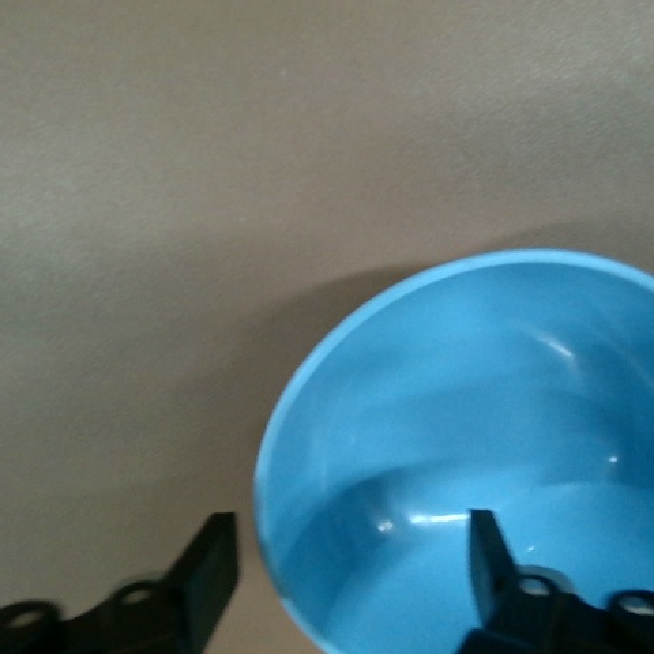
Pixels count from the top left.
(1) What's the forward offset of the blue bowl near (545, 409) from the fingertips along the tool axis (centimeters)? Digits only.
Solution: 1.9
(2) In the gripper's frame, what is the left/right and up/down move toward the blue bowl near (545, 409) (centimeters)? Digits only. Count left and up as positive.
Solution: -6.4, 3.5
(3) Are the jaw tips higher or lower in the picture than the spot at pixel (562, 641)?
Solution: higher
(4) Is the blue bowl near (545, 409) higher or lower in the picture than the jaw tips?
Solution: higher
